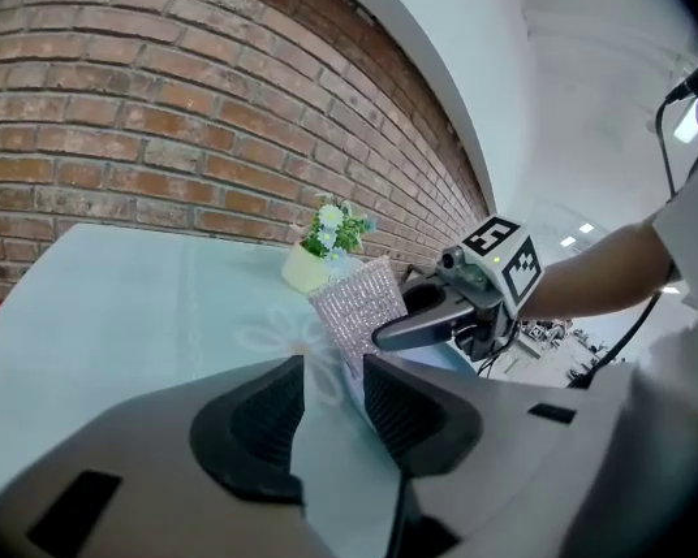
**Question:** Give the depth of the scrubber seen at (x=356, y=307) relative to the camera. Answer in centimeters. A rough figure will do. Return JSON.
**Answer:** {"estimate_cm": 19}

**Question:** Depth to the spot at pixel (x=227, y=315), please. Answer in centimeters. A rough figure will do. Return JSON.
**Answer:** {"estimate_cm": 23}

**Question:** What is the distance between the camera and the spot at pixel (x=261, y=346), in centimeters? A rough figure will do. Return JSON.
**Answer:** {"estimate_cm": 21}

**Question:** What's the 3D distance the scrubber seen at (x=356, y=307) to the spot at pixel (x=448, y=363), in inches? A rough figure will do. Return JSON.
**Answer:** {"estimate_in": 10}

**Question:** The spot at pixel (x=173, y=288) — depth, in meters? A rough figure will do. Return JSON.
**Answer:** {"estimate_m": 0.21}

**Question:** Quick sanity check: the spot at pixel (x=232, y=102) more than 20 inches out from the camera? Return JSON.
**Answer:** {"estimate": false}

